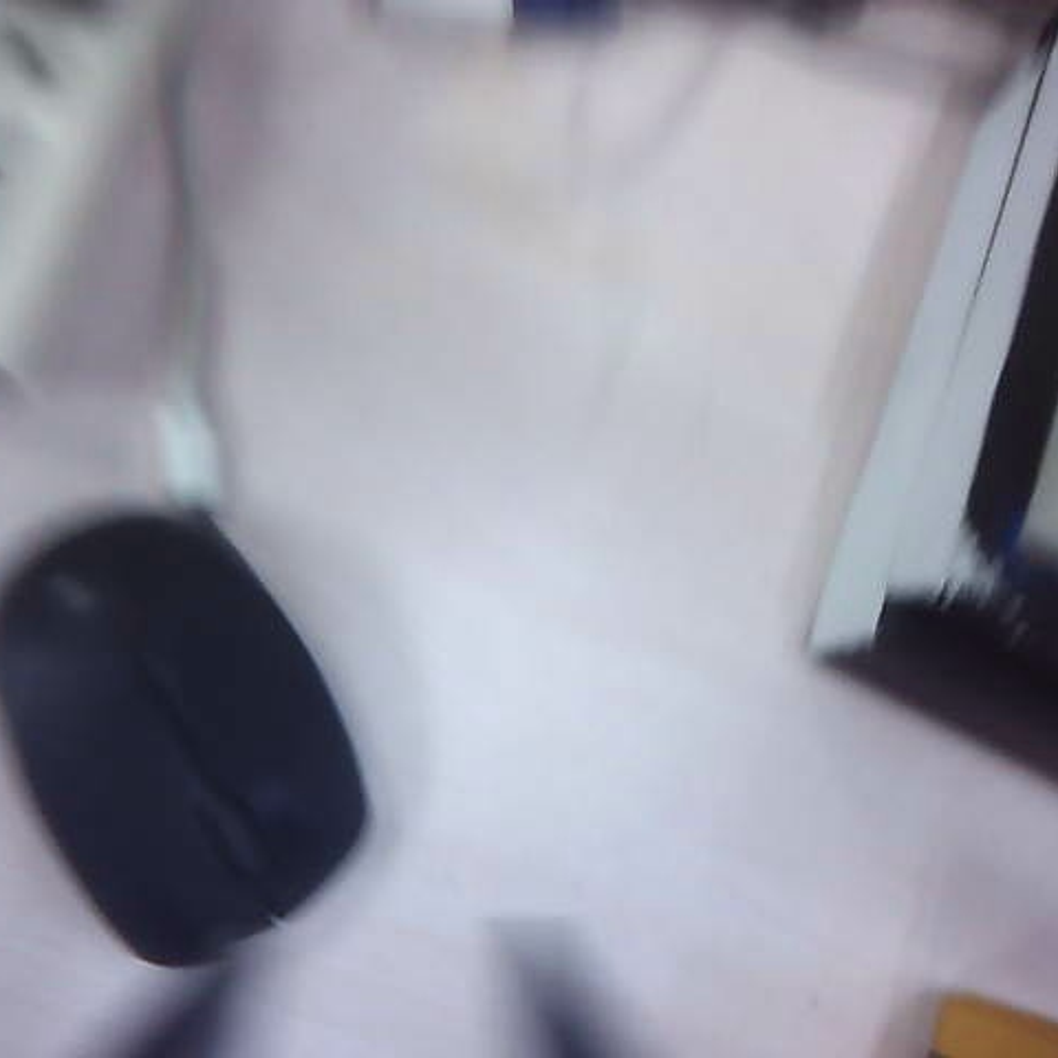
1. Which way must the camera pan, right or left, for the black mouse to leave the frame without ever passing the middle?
right
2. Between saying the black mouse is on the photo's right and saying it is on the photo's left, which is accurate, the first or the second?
the second
